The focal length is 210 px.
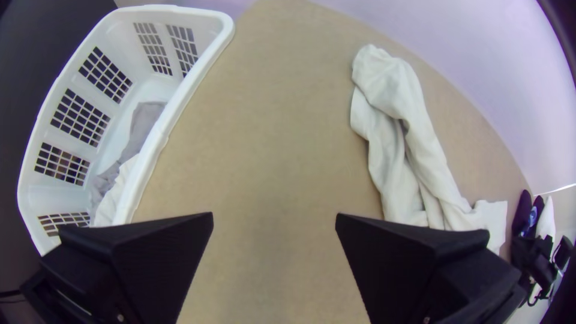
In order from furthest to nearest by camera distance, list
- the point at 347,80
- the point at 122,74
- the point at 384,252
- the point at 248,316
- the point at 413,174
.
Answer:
the point at 122,74 > the point at 347,80 > the point at 413,174 > the point at 248,316 > the point at 384,252

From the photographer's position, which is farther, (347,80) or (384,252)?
(347,80)

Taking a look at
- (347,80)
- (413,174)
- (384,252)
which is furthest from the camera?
(347,80)

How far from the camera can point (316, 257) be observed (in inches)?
8.81

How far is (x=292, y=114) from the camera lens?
25.7cm

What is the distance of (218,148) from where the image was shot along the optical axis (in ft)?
0.796

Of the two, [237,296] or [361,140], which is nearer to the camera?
[237,296]

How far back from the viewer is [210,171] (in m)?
0.236

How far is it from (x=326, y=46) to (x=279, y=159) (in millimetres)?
205

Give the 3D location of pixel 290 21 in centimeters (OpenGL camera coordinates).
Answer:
(2.8, 25.0, -29.4)

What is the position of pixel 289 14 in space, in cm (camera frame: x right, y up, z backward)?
(2.8, 27.1, -29.9)

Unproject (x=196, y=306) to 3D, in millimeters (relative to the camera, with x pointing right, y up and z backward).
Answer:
(-96, -175, -201)

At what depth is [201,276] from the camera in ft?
0.691

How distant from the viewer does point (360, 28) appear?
12.02 inches

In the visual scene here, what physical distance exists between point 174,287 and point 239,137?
200mm

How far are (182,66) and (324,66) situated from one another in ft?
1.191

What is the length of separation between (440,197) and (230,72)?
33.5 centimetres

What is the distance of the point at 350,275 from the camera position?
220 mm

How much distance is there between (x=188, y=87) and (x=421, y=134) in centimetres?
30.6

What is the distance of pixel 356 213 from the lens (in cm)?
23.7

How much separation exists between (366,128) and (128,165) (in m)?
0.453

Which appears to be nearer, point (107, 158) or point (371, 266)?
point (371, 266)

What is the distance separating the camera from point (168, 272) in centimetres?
6.2
